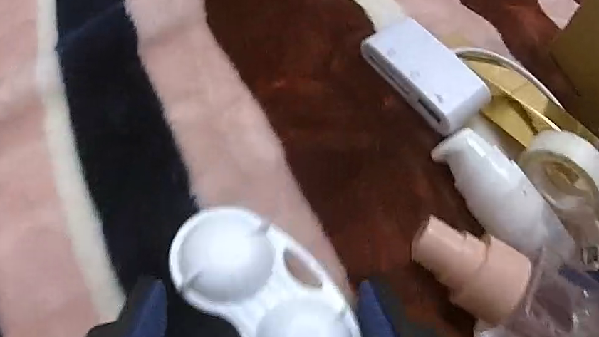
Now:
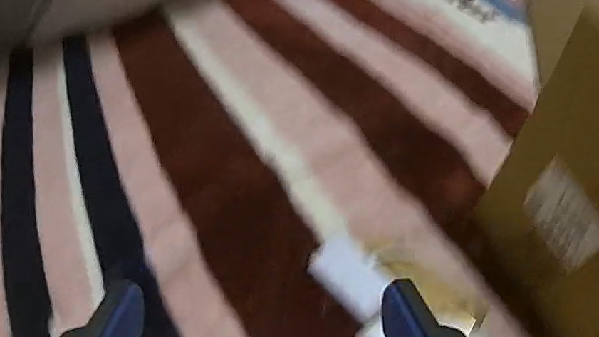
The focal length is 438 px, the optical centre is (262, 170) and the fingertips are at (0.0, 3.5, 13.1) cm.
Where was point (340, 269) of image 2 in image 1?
[408, 57]
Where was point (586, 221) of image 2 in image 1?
out of view
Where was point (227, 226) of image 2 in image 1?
out of view
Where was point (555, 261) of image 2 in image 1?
out of view
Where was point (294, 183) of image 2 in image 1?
out of view
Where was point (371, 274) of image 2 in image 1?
[452, 67]
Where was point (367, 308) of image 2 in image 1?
[449, 114]
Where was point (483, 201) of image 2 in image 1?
[560, 39]
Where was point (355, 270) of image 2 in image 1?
[430, 60]
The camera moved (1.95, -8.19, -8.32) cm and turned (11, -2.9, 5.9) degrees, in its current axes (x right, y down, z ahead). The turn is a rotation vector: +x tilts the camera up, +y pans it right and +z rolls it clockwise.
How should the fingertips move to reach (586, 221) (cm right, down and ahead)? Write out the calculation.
In image 1: out of view, so can't triangulate
Depth by eye ~ 19.6 cm
Right of the camera ~ 18.3 cm
Down from the camera ~ 2.9 cm
From the fingertips = (right, down, depth) - fingertips = (18.3, 2.9, 19.6) - (0.0, 3.5, 13.1) = (18.3, -0.6, 6.5) cm
Would closing now pinch that exact spot? no
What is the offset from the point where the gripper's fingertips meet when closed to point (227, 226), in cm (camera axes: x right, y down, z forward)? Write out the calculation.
In image 1: out of view, so can't triangulate
Depth by eye ~ 29.0 cm
Right of the camera = (x - centre x) * depth / focal length = (227 - 262) * 29.0 / 438 = -2.3 cm
Down from the camera = (y - centre y) * depth / focal length = (226 - 170) * 29.0 / 438 = 3.7 cm
From the fingertips = (right, down, depth) - fingertips = (-2.3, 3.7, 29.0) - (0.0, 3.5, 13.1) = (-2.3, 0.2, 15.9) cm
Would closing now pinch that exact spot? no
